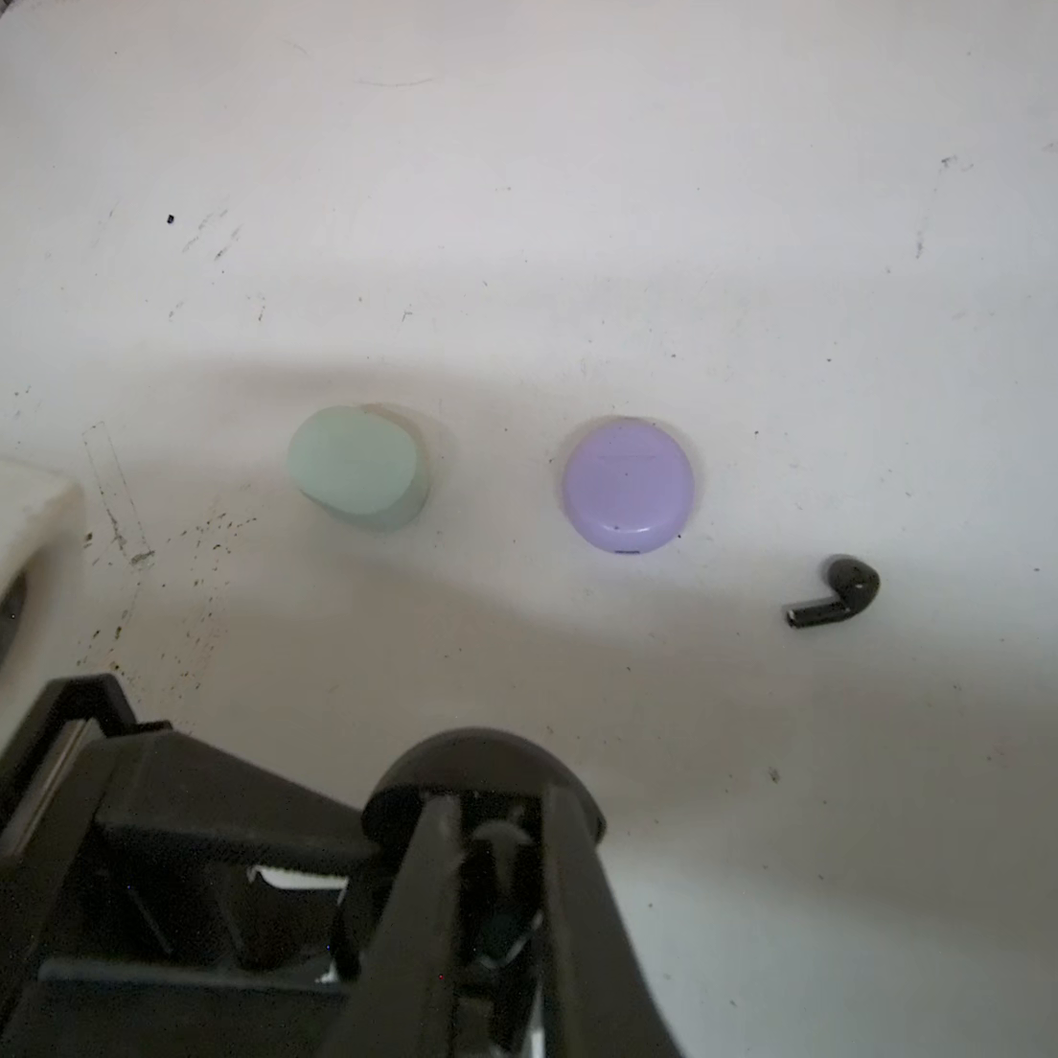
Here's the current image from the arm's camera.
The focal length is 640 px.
- Which way should the camera pan to push the mint case at [357, 480] out of the frame as quickly as possible: right or left?
= right
- Does the right side of the frame lie nearer to the mint case at [357, 480] than the left side does?
= no
